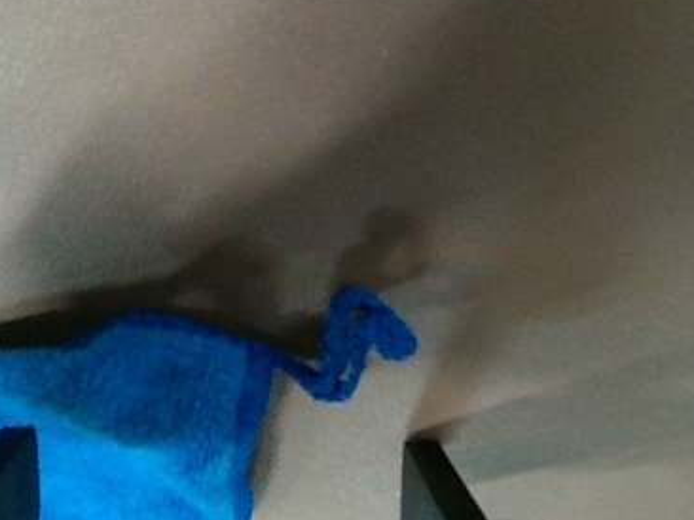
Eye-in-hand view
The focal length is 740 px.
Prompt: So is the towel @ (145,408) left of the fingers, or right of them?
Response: Confirmed: left.

